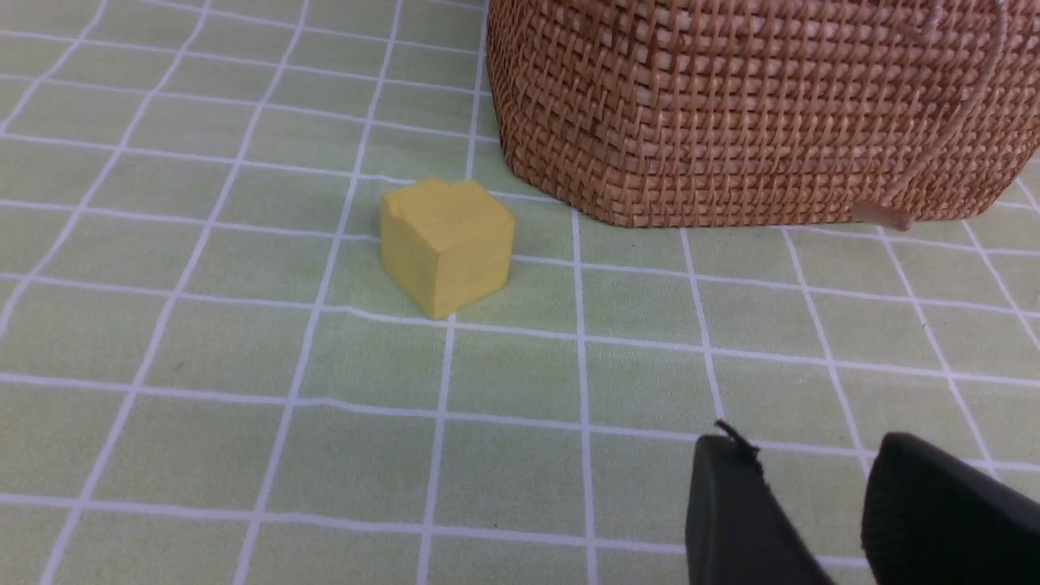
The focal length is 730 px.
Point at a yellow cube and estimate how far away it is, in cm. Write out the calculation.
Location: (446, 244)
Opposite edges: (442, 318), (449, 183)
Apparent span = sqrt((449 - 442)**2 + (318 - 183)**2) = 135 px
True span ~ 5.0 cm
Depth = focal length * true span / apparent span = 730 * 5.0 / 135 = 27.0 cm
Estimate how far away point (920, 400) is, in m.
0.29
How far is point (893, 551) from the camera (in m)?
0.11
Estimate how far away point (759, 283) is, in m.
0.32
